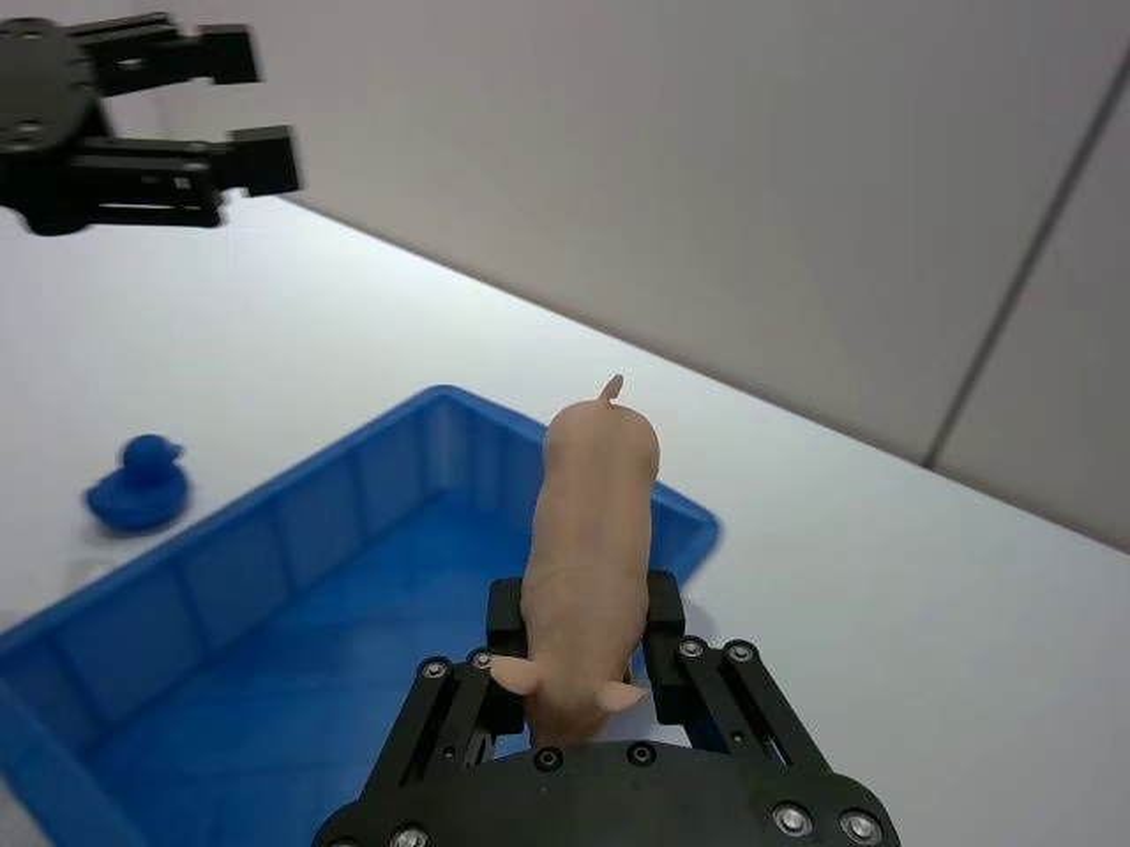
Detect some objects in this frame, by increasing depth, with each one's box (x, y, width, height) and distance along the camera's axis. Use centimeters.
- blue plastic bin: [0, 386, 719, 461]; 30.6 cm
- blue rubber duck: [85, 434, 104, 97]; 37.8 cm

